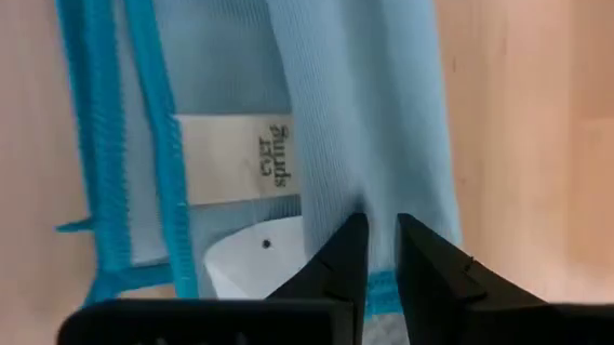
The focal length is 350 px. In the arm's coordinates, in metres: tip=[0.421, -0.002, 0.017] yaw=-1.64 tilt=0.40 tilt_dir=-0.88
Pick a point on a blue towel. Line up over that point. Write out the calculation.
Blue towel: at (362, 189)
Spot straight below the gripper: (359, 213)
Offset right in the picture ≈ -0.004 m
Offset up in the picture ≈ 0.012 m
Picture right, in the arm's axes = (cos(yaw), sin(yaw)) = (cos(-1.64), sin(-1.64)) = (-0.069, -0.998)
Picture up, in the arm's axes = (-sin(yaw), cos(yaw)) = (0.998, -0.069)
Move = offset right * picture right + offset up * picture up = -0.004 * (-0.069, -0.998) + 0.012 * (0.998, -0.069) = (0.012, 0.003) m
Target = tip + move = (0.421, -0.002) + (0.012, 0.003) = (0.433, 0.001) m
Distance to move = sqrt(0.012^2 + 0.003^2) = 0.012 m
Lined up before the move (within 0.02 m)? 0.012 < 0.02, so yes
